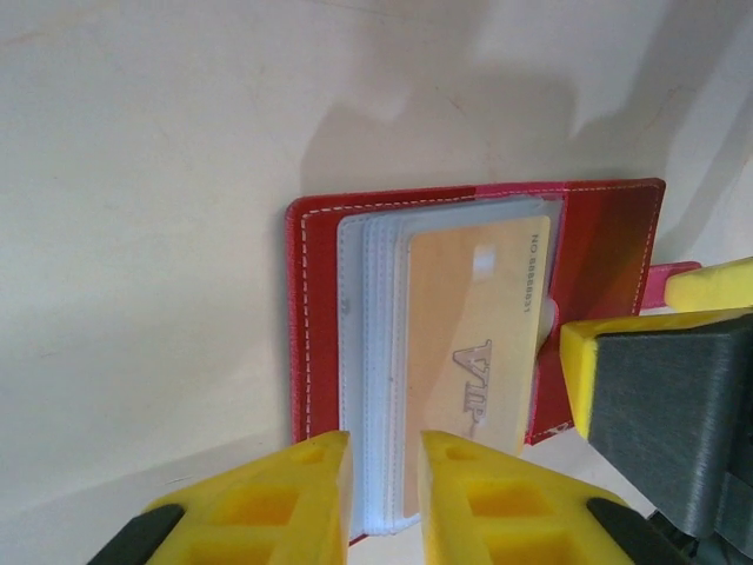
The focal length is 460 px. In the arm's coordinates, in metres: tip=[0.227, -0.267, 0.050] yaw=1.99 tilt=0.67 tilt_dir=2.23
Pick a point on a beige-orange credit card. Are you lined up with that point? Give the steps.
Beige-orange credit card: pixel (471, 341)
Spot straight below the gripper: (320, 400)
Offset right in the image ≈ 0.043 m
Offset up in the image ≈ 0.006 m
Image right, in the arm's axes = (cos(yaw), sin(yaw)) = (cos(1.99), sin(1.99)) = (-0.407, 0.913)
Image up, in the arm's axes = (-sin(yaw), cos(yaw)) = (-0.913, -0.407)
Move = offset right × image right + offset up × image up = 0.043 × (-0.407, 0.913) + 0.006 × (-0.913, -0.407) = (-0.023, 0.037) m
Goal = tip + move = (0.227, -0.267) + (-0.023, 0.037) = (0.204, -0.230) m
Length of the move = √((-0.023)² + 0.037²) = 0.044 m
Lined up (within 0.02 m)? 0.044 ≥ 0.02, so no
